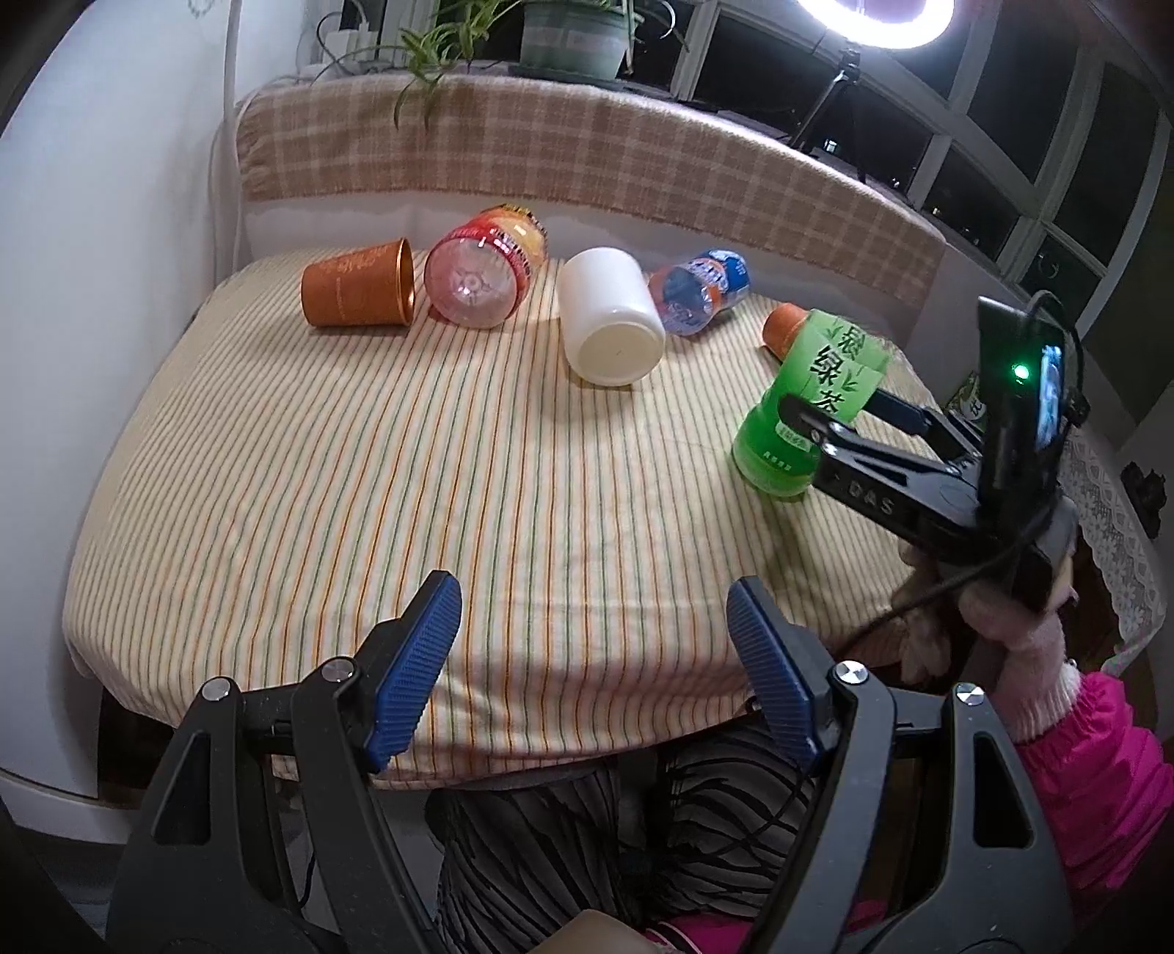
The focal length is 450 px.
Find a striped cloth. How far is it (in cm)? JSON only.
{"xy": [291, 475], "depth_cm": 22.1}
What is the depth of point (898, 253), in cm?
45.8
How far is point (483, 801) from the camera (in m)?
0.22
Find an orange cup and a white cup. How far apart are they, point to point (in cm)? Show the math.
Orange cup: at (368, 286), depth ≈ 27.7 cm
White cup: at (613, 332), depth ≈ 28.2 cm
Difference in the image plane ≈ 17.8 cm
Depth difference = 28.2 - 27.7 = 0.5 cm
Total distance = sqrt(difference in the image plane^2 + depth difference^2) = sqrt(17.8^2 + 0.5^2) = 17.8 cm
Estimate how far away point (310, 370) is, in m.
0.27
